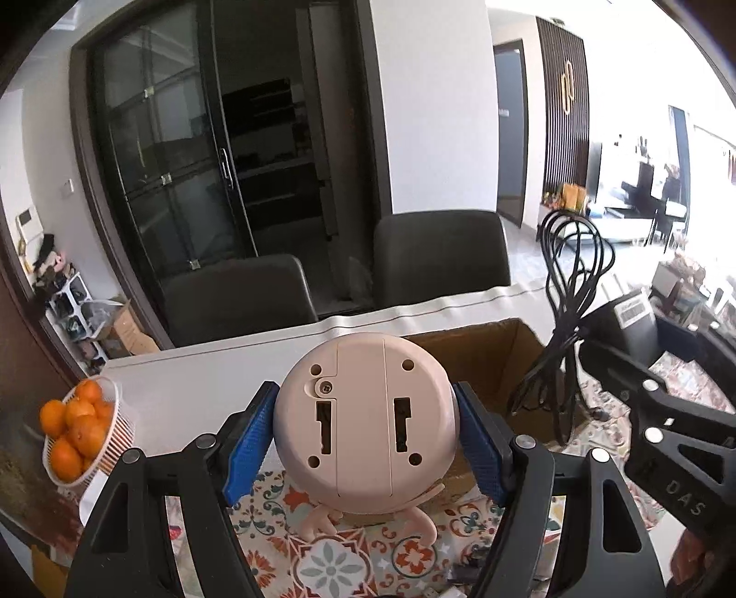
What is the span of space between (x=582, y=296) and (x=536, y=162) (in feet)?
9.461

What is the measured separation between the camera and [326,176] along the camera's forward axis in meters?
1.373

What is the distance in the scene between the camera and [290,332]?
1.796ft

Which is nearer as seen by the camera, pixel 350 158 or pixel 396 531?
pixel 396 531

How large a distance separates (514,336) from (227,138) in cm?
136.5

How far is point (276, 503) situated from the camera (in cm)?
28.4

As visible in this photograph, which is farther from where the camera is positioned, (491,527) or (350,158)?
(350,158)

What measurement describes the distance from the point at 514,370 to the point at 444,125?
48.34 inches

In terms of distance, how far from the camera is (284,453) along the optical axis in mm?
87

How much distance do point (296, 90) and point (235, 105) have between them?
0.685 meters

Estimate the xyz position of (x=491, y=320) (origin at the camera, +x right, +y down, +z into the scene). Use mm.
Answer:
(248, 15, 514)

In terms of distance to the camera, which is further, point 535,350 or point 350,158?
point 350,158

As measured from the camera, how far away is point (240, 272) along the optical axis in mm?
562

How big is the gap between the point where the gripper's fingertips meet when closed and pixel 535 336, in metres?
0.216

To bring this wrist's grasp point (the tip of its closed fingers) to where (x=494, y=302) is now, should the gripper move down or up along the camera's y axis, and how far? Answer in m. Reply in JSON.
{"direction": "up", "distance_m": 0.056}

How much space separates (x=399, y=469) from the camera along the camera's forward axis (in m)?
0.079

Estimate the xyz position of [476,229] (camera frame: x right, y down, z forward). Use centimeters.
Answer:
(30.4, -22.7, 70.4)

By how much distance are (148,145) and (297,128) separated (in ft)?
6.708

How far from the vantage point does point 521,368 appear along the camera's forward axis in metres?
0.286

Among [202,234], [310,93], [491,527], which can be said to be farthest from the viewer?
[202,234]

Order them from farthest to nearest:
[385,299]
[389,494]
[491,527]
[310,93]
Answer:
[310,93] → [385,299] → [491,527] → [389,494]

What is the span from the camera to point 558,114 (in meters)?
1.638

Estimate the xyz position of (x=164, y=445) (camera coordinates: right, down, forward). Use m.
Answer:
(-0.333, 0.221, 0.344)

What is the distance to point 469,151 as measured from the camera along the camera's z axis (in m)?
1.166

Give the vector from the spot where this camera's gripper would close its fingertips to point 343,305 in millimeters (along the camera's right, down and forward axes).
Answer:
(-139, -84, 1703)

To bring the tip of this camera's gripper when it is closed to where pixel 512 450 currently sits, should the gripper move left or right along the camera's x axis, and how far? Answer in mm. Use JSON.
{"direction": "right", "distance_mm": 44}

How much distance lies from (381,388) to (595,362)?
10.5cm
